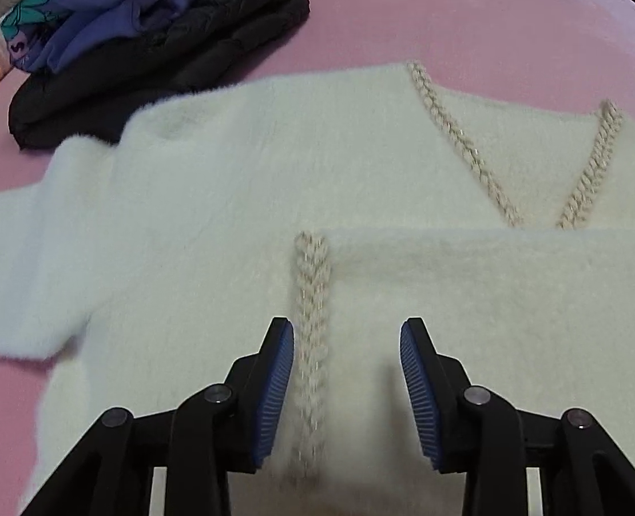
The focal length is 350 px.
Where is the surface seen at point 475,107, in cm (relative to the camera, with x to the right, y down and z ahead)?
(12.0, -11.5, 23.2)

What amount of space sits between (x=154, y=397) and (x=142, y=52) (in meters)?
0.233

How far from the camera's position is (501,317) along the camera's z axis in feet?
0.487

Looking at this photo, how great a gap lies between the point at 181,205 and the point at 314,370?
126mm

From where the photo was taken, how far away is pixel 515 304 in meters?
0.150

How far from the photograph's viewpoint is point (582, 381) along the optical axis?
0.125 meters

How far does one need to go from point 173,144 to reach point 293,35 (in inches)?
7.96

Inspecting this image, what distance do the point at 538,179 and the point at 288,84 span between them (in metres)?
0.194

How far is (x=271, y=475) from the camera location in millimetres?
127

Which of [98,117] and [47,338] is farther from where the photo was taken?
[98,117]

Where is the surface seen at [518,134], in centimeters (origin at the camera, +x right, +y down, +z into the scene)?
(14.6, -9.0, 21.5)

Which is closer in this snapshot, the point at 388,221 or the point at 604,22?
the point at 388,221

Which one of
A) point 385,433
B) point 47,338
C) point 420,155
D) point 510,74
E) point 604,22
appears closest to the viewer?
point 385,433

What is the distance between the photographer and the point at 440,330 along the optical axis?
15.0 centimetres

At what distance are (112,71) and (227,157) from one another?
0.433 ft

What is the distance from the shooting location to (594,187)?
186 millimetres

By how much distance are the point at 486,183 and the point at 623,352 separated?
0.132 metres

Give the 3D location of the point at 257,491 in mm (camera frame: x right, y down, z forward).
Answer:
(-27, 100, 125)

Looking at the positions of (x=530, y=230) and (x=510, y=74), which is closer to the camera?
(x=530, y=230)

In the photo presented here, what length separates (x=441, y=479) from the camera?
0.388 ft

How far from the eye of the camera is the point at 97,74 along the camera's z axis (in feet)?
0.708

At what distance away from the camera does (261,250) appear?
178 millimetres

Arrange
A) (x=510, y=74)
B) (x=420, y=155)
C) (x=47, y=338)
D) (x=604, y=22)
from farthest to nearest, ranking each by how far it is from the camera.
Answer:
1. (x=604, y=22)
2. (x=510, y=74)
3. (x=420, y=155)
4. (x=47, y=338)
